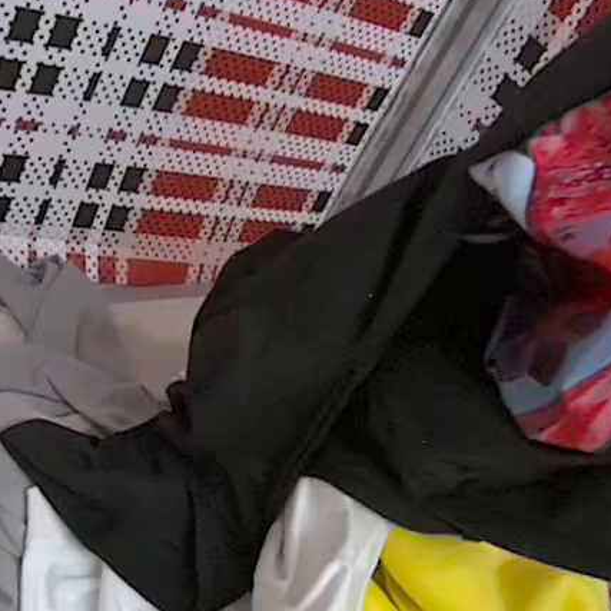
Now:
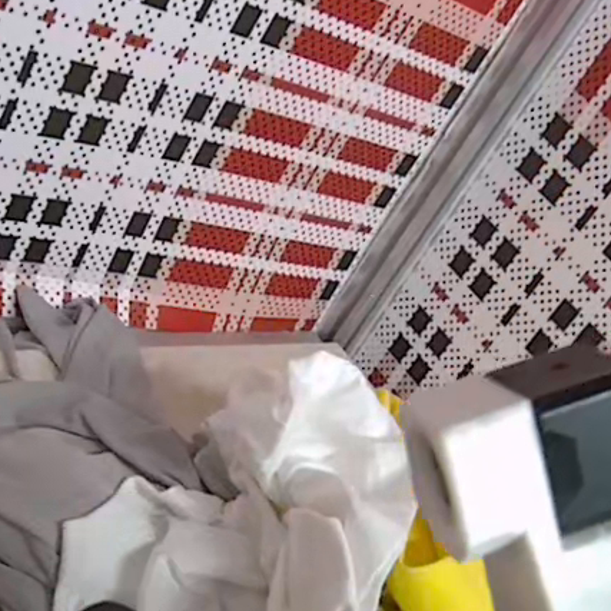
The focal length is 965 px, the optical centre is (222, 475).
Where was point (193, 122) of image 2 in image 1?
[151, 65]
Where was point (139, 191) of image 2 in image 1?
[99, 140]
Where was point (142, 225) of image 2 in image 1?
[105, 176]
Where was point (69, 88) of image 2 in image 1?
[16, 35]
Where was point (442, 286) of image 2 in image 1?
hidden
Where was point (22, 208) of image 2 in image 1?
out of view
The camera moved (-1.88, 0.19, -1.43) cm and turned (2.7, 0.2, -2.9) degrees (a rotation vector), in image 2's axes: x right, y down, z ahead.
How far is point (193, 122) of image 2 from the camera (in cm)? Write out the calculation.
In image 1: (151, 65)
Lens distortion: small, but non-square pixels can throw off triangulation
Depth by eye ~ 71.9 cm
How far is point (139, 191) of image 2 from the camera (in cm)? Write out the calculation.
In image 1: (99, 140)
Lens distortion: small, but non-square pixels can throw off triangulation
Depth by eye ~ 74.2 cm
